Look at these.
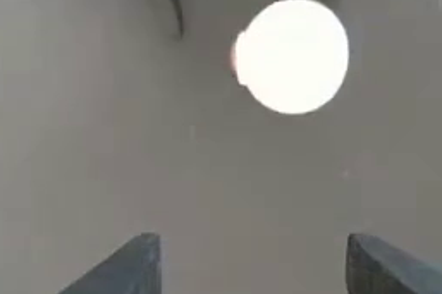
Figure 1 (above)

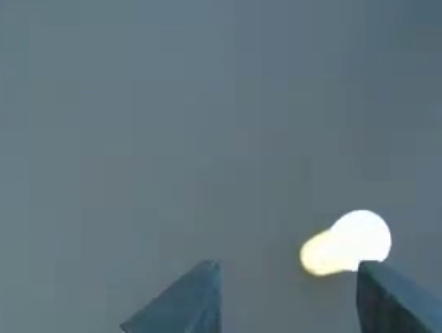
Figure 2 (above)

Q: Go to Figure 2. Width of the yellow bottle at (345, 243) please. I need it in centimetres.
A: 2.6cm.
